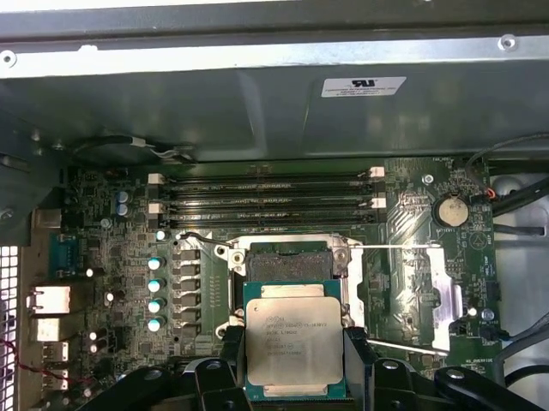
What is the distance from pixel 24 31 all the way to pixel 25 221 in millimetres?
152

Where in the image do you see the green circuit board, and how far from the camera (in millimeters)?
[412, 189], 238 millimeters

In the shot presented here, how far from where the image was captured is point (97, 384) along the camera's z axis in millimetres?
227

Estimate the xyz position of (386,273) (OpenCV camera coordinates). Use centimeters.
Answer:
(7.8, 4.4, 23.4)

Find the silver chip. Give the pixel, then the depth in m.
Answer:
(293, 338), 0.153 m

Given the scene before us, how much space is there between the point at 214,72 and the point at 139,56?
0.021 metres

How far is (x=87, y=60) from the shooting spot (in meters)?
0.094

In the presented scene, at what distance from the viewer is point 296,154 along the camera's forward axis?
0.767ft

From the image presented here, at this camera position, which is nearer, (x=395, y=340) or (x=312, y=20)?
(x=312, y=20)

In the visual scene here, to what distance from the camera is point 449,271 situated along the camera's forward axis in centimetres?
23.3

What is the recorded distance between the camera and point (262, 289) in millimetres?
160

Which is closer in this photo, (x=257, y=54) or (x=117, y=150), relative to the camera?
(x=257, y=54)

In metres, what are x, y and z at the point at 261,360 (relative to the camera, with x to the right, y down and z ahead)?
(-0.005, 0.069, 0.154)

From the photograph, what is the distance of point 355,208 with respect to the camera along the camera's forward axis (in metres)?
0.235

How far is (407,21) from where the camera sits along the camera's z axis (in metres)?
0.092

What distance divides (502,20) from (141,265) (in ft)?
0.757

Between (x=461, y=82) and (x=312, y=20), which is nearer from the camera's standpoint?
(x=312, y=20)

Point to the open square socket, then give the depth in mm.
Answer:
(287, 259), 233 mm

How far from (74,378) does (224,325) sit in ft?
0.338

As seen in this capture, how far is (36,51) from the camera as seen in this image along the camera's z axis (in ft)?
0.310
